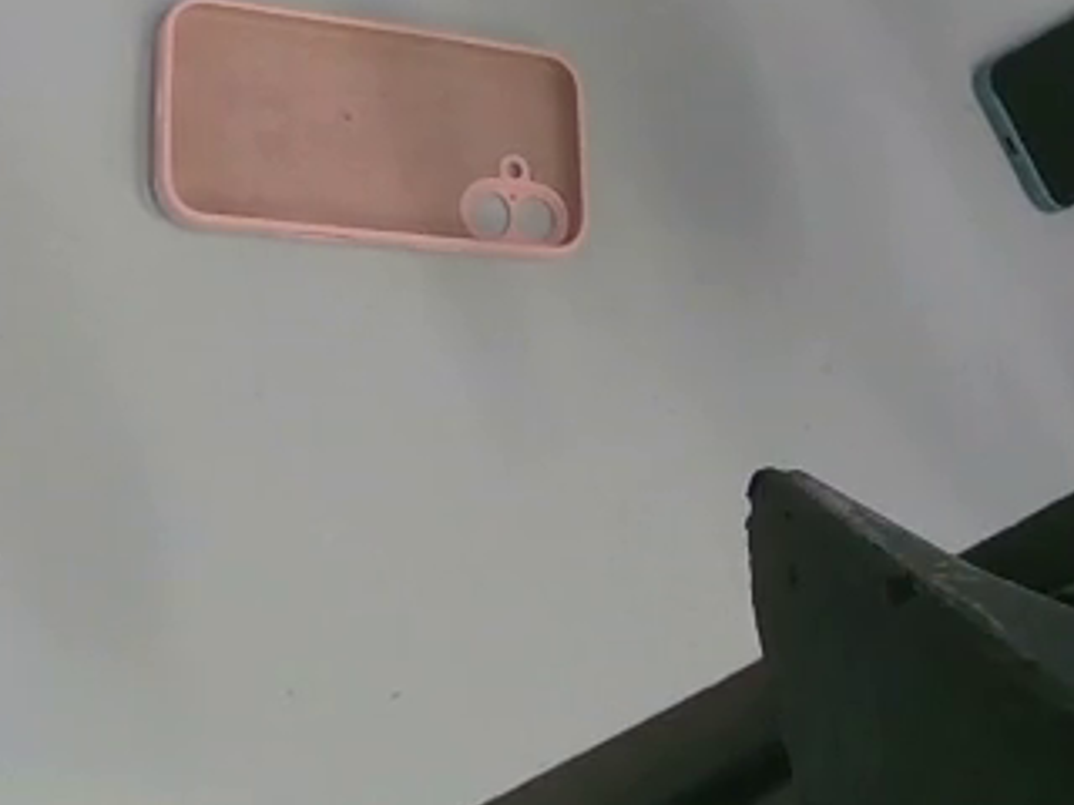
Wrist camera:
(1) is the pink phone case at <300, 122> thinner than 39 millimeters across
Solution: no
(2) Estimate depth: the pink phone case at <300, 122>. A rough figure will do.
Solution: approx. 0.43 meters
